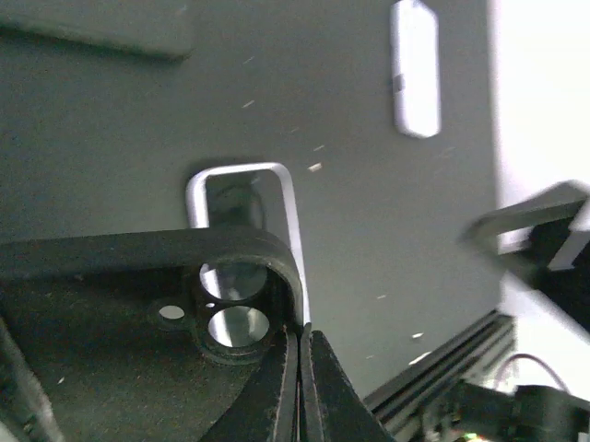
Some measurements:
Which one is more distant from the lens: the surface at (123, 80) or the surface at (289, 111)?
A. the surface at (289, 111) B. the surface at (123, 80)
A.
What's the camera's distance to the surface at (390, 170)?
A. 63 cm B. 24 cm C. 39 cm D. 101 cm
C.
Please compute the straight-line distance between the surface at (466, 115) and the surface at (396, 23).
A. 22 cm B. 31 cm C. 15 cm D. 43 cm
A.
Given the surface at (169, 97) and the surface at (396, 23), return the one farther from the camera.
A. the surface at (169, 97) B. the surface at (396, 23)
B.
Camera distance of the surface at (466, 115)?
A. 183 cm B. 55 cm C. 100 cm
B.
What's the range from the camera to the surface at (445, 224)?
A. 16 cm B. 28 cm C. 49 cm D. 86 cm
C.
